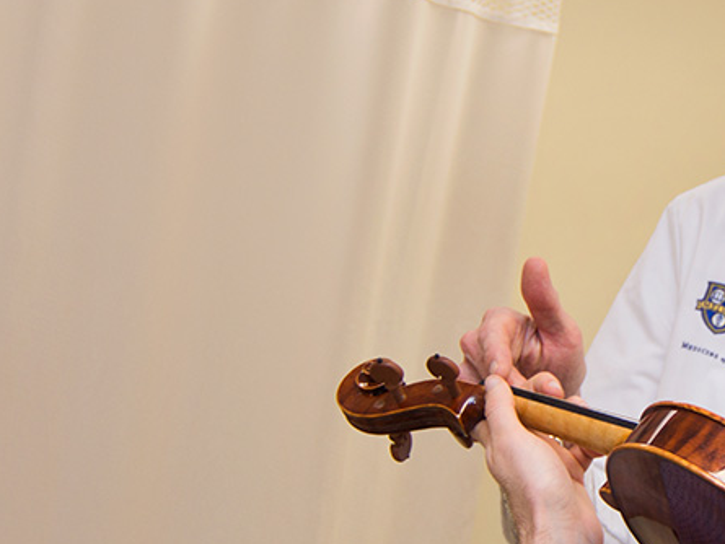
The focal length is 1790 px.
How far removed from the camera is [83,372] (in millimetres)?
1810

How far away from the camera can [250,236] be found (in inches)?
73.9

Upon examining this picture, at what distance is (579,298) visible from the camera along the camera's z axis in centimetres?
313

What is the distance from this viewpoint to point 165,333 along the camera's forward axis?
1.84 m

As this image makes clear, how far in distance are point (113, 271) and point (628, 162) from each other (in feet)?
4.92

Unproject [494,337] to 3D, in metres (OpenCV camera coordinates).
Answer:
(0.11, 0.05, 1.47)

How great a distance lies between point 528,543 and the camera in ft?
3.65

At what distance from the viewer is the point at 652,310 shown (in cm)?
177

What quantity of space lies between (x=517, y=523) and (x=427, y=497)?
873 mm

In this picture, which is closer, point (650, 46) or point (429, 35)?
point (429, 35)

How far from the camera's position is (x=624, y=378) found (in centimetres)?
173

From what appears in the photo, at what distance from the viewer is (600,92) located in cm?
308

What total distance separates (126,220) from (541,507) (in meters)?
0.78

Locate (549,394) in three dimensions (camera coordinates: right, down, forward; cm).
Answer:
(14, 10, 139)

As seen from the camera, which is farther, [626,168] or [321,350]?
[626,168]

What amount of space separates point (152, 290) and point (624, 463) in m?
0.78

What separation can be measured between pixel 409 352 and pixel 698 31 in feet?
4.58

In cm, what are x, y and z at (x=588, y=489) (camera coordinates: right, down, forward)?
(20, 20, 163)

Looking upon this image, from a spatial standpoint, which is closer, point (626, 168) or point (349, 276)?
point (349, 276)

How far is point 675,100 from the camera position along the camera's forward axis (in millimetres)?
3156

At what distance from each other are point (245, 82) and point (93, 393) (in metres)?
0.34
